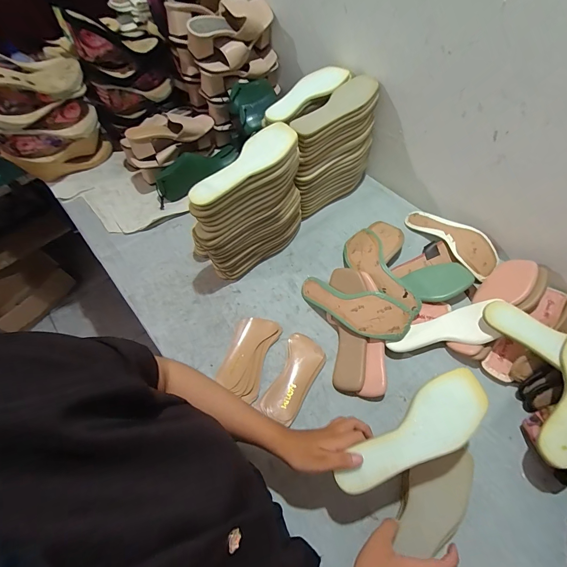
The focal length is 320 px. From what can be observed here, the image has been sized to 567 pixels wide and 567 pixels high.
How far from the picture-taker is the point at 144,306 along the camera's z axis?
27.26 inches

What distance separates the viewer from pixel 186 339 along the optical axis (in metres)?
0.658

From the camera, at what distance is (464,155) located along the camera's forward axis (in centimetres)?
64.8

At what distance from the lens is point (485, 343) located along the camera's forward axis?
1.900ft

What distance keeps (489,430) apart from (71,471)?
0.602 metres

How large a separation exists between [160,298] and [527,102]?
0.762 metres

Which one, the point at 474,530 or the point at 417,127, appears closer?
the point at 474,530

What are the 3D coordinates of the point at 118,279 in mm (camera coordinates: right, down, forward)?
(-377, -8, 735)

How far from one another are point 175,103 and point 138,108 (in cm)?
12.0

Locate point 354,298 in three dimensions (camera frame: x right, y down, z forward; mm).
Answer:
(138, 29, 627)

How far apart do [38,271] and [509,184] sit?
5.757 ft

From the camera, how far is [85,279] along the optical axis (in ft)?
5.004

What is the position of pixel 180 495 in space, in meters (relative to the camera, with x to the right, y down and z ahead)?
(-0.074, 0.152, 0.231)

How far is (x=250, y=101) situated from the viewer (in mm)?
857

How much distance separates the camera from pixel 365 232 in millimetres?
735

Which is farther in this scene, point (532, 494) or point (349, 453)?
point (532, 494)

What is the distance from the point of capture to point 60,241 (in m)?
1.497

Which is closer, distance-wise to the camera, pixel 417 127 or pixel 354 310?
pixel 354 310

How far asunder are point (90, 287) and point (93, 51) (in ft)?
3.525

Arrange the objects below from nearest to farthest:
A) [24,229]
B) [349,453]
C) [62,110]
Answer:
[349,453]
[62,110]
[24,229]

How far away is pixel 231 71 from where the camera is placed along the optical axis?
83.6 cm

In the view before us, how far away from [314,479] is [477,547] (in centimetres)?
24.6

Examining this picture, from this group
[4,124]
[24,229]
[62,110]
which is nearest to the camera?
[4,124]
